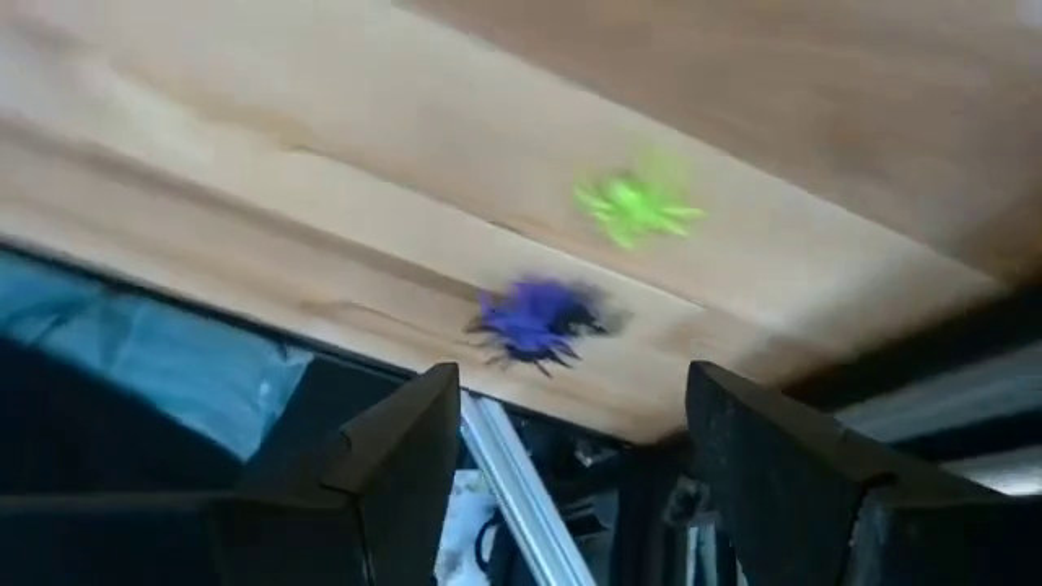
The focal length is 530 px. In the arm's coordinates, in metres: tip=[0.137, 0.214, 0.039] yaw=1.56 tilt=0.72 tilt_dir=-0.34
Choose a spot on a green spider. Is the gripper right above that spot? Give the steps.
Green spider: pixel (634, 207)
Spot straight below the gripper: (623, 213)
Error right in the picture ≈ 0.002 m
Error up in the picture ≈ 0.002 m
Picture right, in the arm's axes = (cos(yaw), sin(yaw)) = (cos(1.56), sin(1.56)) = (0.011, 1.000)
Picture up, in the arm's axes = (-sin(yaw), cos(yaw)) = (-1.000, 0.011)
Move = error right × picture right + error up × picture up = 0.002 × (0.011, 1.000) + 0.002 × (-1.000, 0.011) = (-0.002, 0.002) m
Goal = tip + move = (0.137, 0.214) + (-0.002, 0.002) = (0.135, 0.216) m
Length of the move = √((-0.002)² + 0.002²) = 0.003 m
Lined up (within 0.02 m)? 0.003 < 0.02, so yes
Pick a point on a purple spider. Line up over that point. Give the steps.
Purple spider: pixel (534, 318)
Spot straight below the gripper: (623, 213)
Error right in the picture ≈ -0.021 m
Error up in the picture ≈ -0.054 m
Picture right, in the arm's axes = (cos(yaw), sin(yaw)) = (cos(1.56), sin(1.56)) = (0.011, 1.000)
Picture up, in the arm's axes = (-sin(yaw), cos(yaw)) = (-1.000, 0.011)
Move = error right × picture right + error up × picture up = -0.021 × (0.011, 1.000) + (-0.054) × (-1.000, 0.011) = (0.054, -0.022) m
Goal = tip + move = (0.137, 0.214) + (0.054, -0.022) = (0.191, 0.192) m
Length of the move = √(0.054² + (-0.022)²) = 0.058 m
Lined up before the move (within 0.02 m)? 0.058 ≥ 0.02, so no
